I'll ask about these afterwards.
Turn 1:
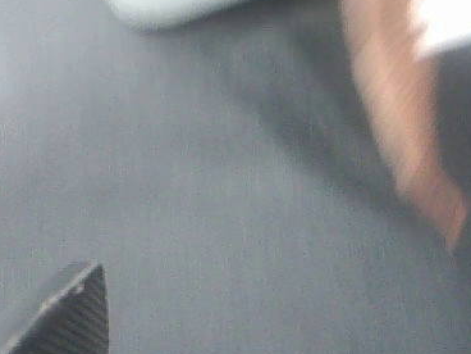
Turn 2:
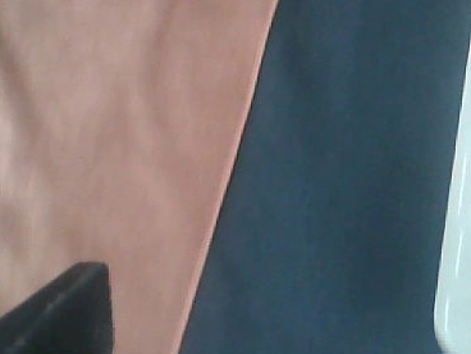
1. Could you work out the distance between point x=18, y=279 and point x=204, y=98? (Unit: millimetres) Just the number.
171
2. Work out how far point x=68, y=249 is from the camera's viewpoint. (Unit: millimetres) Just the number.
446
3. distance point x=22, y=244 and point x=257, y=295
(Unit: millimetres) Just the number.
159
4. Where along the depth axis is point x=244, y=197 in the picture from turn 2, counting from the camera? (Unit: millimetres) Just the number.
452
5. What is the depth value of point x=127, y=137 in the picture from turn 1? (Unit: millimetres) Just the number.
379
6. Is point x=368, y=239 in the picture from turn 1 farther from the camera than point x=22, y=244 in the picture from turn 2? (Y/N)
N.
